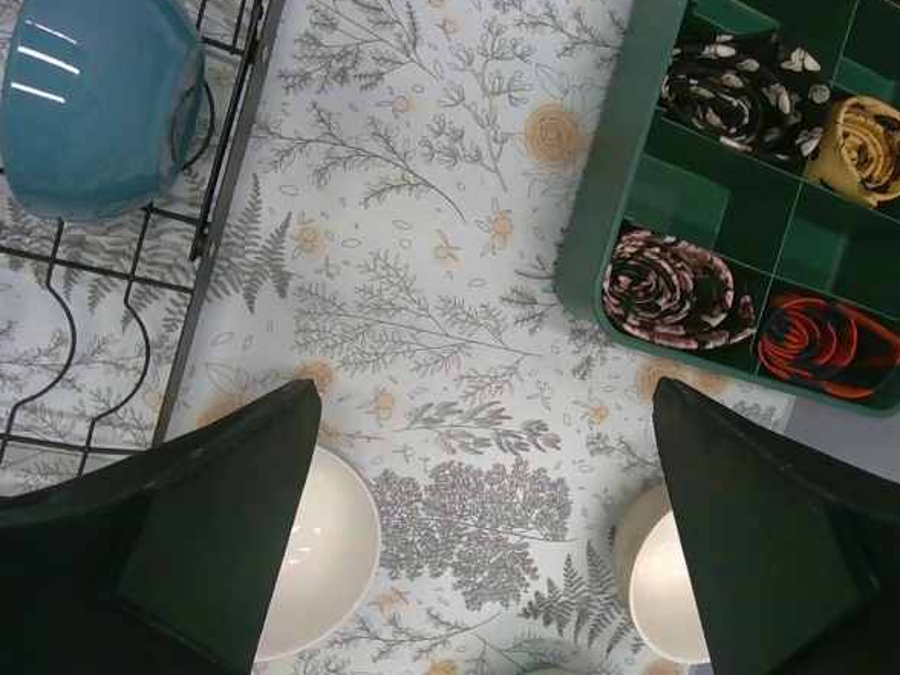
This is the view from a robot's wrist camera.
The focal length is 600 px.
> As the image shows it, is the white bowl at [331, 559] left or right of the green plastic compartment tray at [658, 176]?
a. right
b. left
b
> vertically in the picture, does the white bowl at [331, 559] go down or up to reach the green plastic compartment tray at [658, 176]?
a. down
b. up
b
